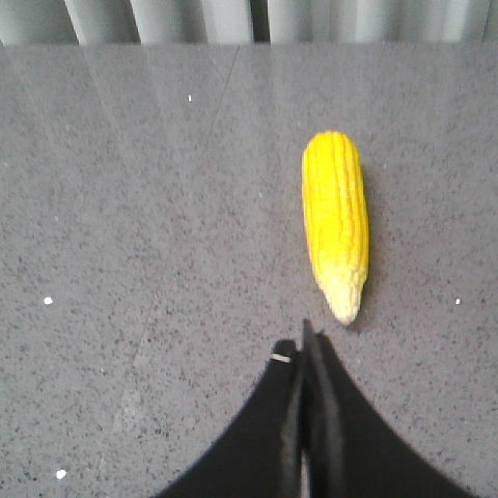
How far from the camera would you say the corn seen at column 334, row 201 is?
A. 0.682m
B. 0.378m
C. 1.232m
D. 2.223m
B
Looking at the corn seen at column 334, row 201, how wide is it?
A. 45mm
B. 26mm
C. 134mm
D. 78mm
A
